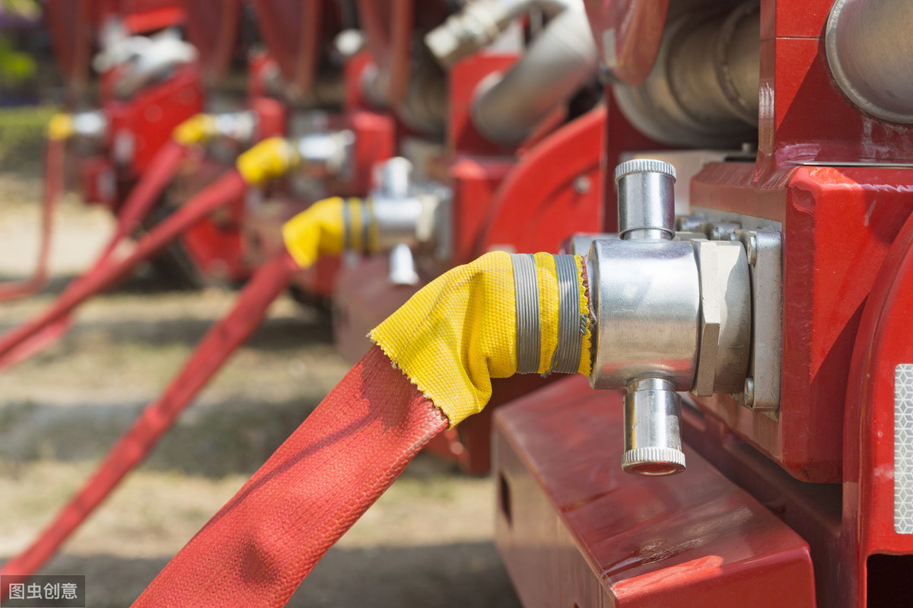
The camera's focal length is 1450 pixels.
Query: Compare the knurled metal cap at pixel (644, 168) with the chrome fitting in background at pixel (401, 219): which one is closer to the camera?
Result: knurled metal cap
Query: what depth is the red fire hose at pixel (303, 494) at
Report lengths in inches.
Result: 46.8
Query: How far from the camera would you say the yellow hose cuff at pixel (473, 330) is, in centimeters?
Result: 121.4
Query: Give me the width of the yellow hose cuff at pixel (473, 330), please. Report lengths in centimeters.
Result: 11.1
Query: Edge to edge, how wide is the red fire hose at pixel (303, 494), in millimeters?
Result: 87
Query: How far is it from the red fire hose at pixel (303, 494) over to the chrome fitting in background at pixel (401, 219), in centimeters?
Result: 117.3
